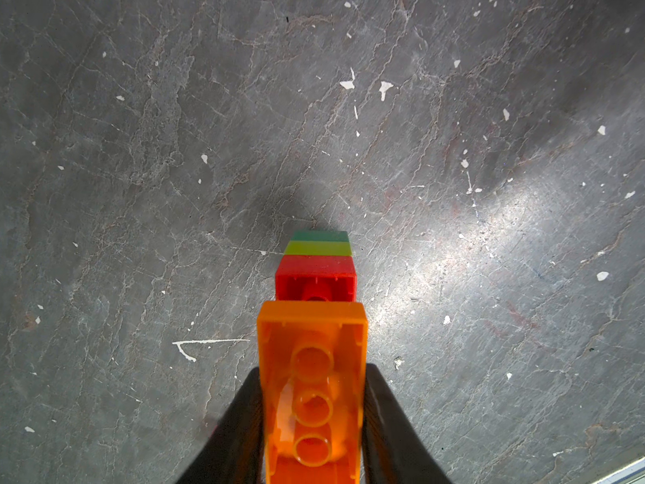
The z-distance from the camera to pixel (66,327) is 24 cm.
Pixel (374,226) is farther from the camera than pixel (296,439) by 12 cm.
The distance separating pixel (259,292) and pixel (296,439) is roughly 15 cm.
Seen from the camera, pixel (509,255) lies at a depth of 20 cm.
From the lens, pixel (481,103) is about 17 cm away.
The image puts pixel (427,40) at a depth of 17 cm.
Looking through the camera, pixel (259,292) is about 22 cm away.
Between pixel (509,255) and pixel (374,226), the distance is 10 cm.
